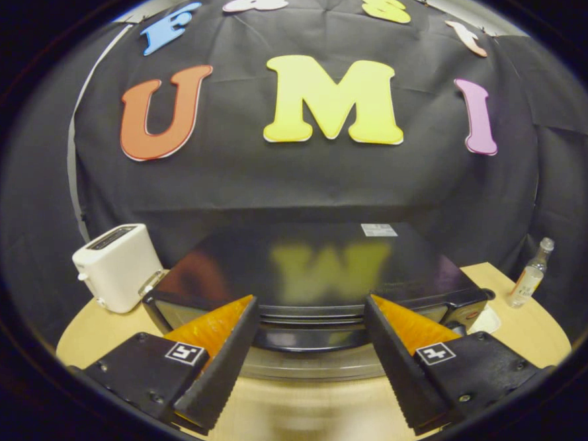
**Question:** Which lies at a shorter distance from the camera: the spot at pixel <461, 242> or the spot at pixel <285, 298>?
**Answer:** spot at pixel <285, 298>

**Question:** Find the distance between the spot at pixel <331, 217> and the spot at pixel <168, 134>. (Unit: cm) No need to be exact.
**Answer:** 50

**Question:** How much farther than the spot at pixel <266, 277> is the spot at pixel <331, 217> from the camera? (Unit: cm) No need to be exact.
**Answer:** 31

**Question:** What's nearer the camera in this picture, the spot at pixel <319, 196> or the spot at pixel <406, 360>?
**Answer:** spot at pixel <406, 360>

